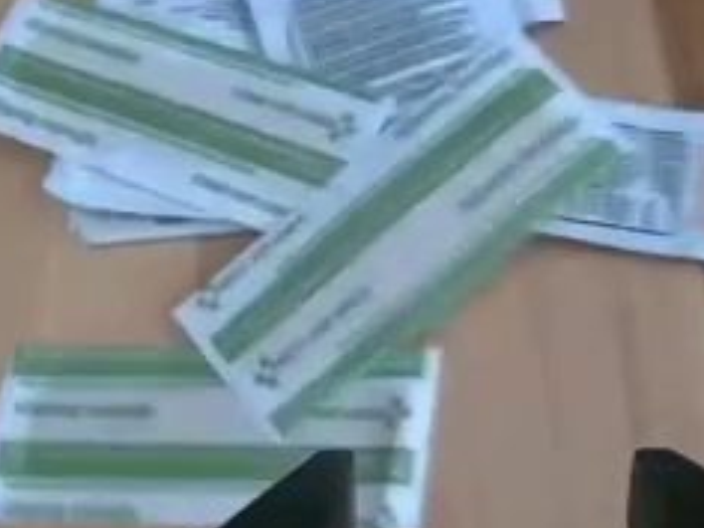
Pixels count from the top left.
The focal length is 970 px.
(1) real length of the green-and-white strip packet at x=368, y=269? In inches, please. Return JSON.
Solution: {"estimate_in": 3.5}
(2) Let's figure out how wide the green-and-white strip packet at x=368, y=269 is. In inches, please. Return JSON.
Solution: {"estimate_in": 1.4}
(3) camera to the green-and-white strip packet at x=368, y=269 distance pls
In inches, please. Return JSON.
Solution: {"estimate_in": 7.4}
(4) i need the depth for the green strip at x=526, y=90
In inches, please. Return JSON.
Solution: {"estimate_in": 7.6}
